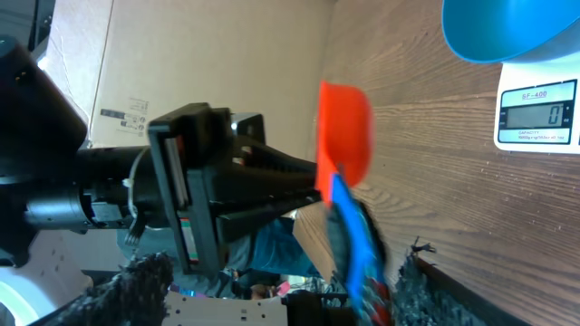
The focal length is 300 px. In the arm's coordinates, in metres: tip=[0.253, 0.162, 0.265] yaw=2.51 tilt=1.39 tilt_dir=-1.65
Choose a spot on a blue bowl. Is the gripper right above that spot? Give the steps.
Blue bowl: pixel (498, 31)
Spot straight below the gripper: right of the picture
Gap right in the picture ≈ -0.005 m
Gap up in the picture ≈ 0.248 m
Picture right, in the arm's axes = (cos(yaw), sin(yaw)) = (cos(2.51), sin(2.51)) = (-0.807, 0.590)
Picture up, in the arm's axes = (-sin(yaw), cos(yaw)) = (-0.590, -0.807)
Move = gap right × picture right + gap up × picture up = -0.005 × (-0.807, 0.590) + 0.248 × (-0.590, -0.807) = (-0.142, -0.203) m
Target = tip + move = (0.253, 0.162) + (-0.142, -0.203) = (0.111, -0.041) m
Length of the move = √((-0.142)² + (-0.203)²) = 0.248 m
Lined up (within 0.02 m)? 0.248 ≥ 0.02, so no
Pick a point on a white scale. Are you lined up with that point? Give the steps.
White scale: pixel (536, 112)
Spot straight below the gripper: right of the picture
Gap right in the picture ≈ -0.027 m
Gap up in the picture ≈ 0.170 m
Picture right, in the arm's axes = (cos(yaw), sin(yaw)) = (cos(2.51), sin(2.51)) = (-0.807, 0.590)
Picture up, in the arm's axes = (-sin(yaw), cos(yaw)) = (-0.590, -0.807)
Move = gap right × picture right + gap up × picture up = -0.027 × (-0.807, 0.590) + 0.170 × (-0.590, -0.807) = (-0.079, -0.153) m
Target = tip + move = (0.253, 0.162) + (-0.079, -0.153) = (0.174, 0.009) m
Length of the move = √((-0.079)² + (-0.153)²) = 0.172 m
Lined up (within 0.02 m)? 0.172 ≥ 0.02, so no
